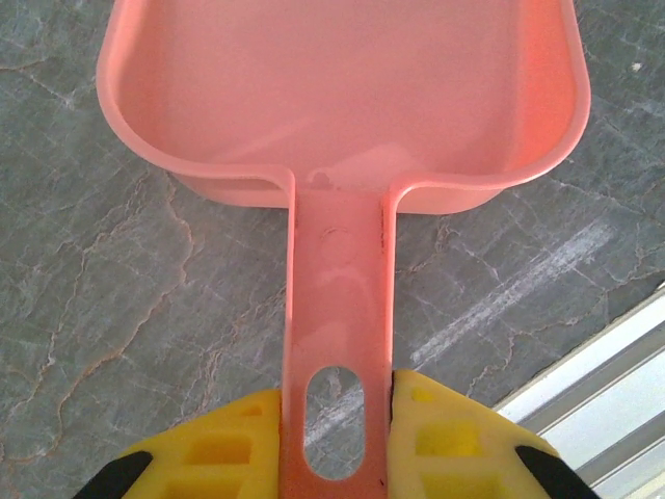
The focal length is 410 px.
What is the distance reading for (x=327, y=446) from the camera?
16.8cm

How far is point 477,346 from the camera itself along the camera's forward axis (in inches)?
6.45

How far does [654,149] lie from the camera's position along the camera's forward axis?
0.157 metres

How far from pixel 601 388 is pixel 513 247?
0.067 m

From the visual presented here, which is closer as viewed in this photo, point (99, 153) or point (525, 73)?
point (525, 73)

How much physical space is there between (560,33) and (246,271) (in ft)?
0.443

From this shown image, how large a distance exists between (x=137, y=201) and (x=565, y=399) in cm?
19.2

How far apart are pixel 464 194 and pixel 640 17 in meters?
0.122

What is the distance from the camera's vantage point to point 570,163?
15.9cm

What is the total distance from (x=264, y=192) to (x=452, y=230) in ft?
0.280

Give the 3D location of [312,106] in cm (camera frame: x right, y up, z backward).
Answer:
(-0.6, 5.2, -14.8)

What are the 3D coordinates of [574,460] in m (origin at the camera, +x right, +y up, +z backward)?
(0.100, -0.085, -0.164)

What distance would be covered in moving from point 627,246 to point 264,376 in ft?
0.505

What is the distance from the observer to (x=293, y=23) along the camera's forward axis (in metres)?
0.153

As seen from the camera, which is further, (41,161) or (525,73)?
(41,161)

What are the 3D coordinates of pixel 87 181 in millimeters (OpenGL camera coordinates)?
(-99, 29, -168)

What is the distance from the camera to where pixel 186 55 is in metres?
0.149

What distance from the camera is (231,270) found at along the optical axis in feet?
0.547

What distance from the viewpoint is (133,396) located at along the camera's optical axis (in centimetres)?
17.1

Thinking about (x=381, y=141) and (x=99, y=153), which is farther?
(x=99, y=153)

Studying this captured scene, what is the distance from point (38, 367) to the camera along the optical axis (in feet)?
0.566
